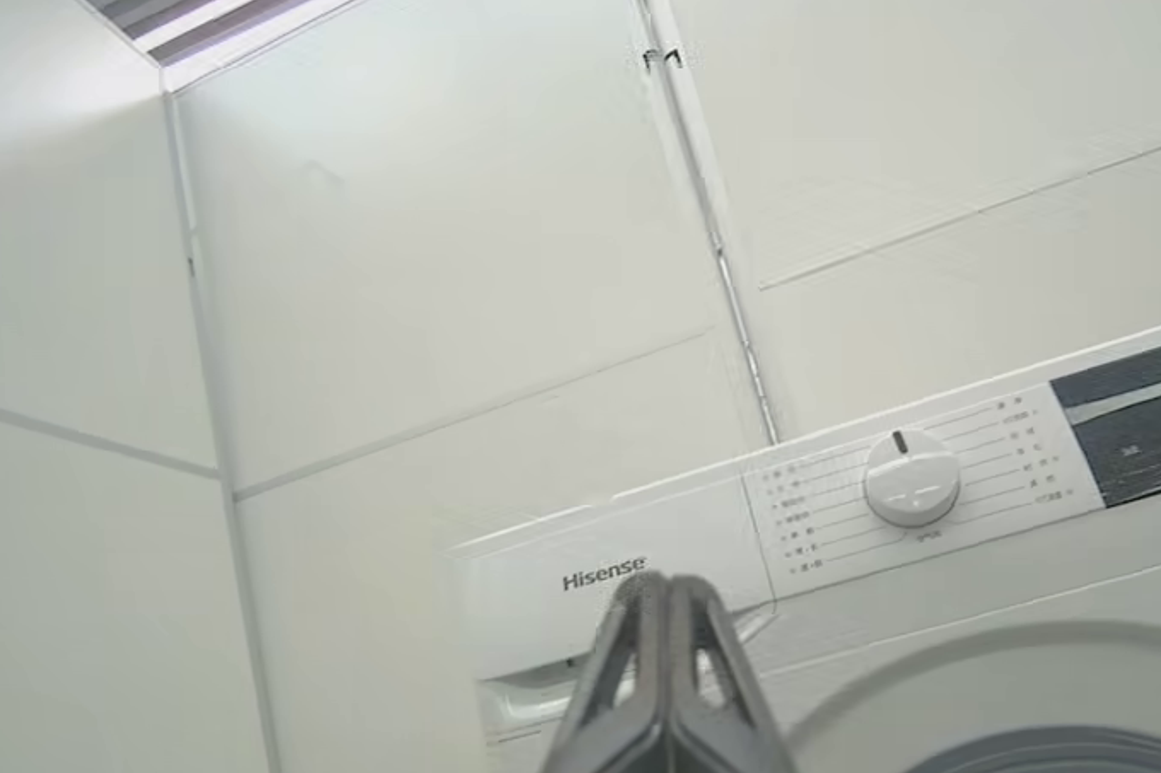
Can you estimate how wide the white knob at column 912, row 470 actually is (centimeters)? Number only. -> 4.4
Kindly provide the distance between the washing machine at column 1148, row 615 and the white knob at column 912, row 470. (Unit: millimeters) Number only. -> 125
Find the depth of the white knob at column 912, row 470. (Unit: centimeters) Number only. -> 41.3
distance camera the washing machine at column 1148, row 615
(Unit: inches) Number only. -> 15.3
